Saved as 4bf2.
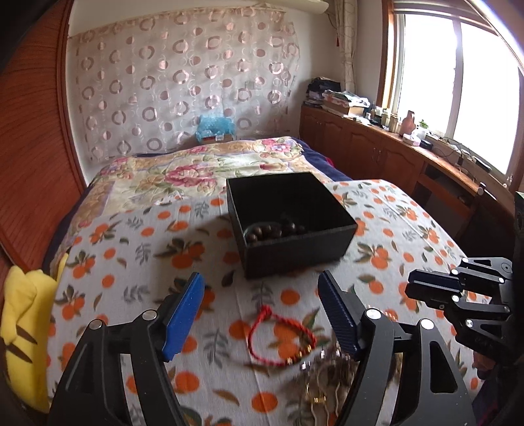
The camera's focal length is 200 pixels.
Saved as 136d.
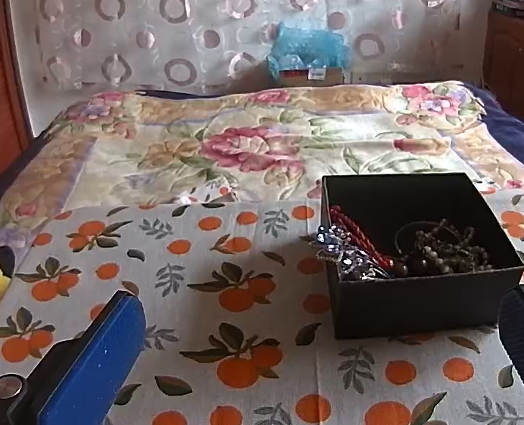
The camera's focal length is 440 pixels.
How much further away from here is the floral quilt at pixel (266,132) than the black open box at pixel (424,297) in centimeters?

99.3

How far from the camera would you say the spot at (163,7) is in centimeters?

188.7

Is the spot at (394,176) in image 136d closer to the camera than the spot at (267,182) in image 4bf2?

No.

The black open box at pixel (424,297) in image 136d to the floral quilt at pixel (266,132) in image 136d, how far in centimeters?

103.6

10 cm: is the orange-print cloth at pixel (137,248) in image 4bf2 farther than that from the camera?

Yes.

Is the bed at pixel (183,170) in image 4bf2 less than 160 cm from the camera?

Yes.

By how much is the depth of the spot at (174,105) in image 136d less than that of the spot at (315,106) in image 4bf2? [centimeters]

41.9

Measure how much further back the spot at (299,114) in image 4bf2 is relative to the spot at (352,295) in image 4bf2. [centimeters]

193.2

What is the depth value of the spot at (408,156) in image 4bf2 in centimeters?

103.4

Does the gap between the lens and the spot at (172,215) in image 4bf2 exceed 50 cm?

No.

